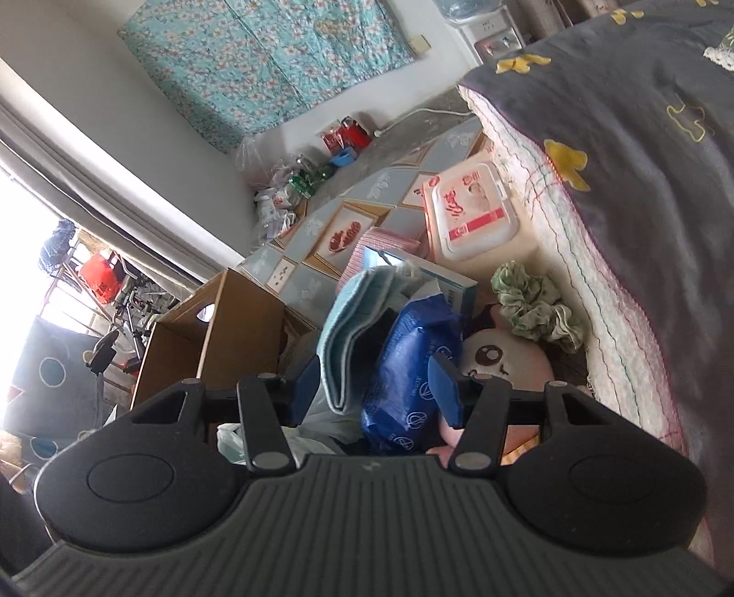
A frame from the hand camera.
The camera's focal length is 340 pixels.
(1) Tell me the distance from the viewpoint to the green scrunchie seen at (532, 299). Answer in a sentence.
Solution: Looking through the camera, the green scrunchie seen at (532, 299) is about 10.0 inches away.
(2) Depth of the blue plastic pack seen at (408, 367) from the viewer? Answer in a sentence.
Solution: Along the camera's viewing axis, the blue plastic pack seen at (408, 367) is 8.2 inches out.
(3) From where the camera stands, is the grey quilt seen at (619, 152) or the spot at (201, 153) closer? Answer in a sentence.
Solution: Depth-wise, of the grey quilt seen at (619, 152) and the spot at (201, 153), the nearer is the grey quilt seen at (619, 152).
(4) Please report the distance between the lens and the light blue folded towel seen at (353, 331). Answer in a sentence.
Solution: The distance from the camera to the light blue folded towel seen at (353, 331) comes out to 10.1 inches.
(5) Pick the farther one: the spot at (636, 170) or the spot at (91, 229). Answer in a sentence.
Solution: Comparing how far the spot at (636, 170) and the spot at (91, 229) are from the camera, the farther is the spot at (91, 229).
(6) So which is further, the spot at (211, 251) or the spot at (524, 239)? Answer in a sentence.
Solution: Measured from the camera, the farther of the spot at (211, 251) and the spot at (524, 239) is the spot at (211, 251).
